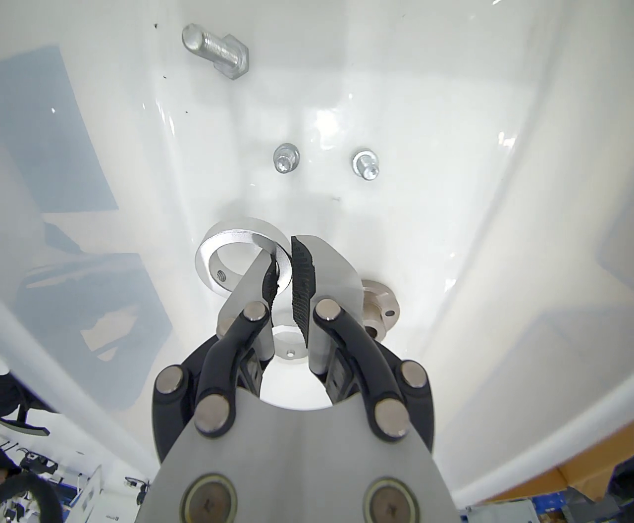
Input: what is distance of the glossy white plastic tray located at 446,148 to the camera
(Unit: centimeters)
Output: 11.2 centimeters
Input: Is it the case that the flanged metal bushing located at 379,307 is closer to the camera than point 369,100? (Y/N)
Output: N
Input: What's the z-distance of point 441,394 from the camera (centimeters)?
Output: 24.3 centimeters
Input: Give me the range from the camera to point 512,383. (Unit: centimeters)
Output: 19.5 centimeters
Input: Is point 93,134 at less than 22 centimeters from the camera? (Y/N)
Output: Y
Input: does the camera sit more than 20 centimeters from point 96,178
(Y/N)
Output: N
